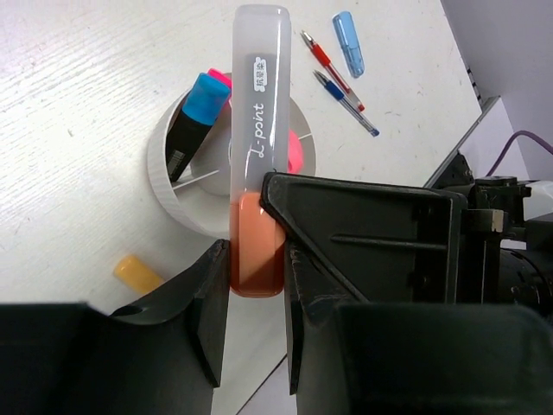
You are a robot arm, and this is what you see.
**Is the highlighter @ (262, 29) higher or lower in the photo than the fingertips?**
The highlighter @ (262, 29) is higher in the photo.

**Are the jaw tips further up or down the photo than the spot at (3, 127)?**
The jaw tips are further down in the photo.

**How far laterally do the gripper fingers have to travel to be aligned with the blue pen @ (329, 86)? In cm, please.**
From here, 8.3 cm right.

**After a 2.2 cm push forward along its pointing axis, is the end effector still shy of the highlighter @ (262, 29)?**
Yes

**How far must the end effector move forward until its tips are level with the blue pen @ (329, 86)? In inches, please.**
Around 13.2 in to go.

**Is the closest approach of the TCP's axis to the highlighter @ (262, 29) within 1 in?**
No

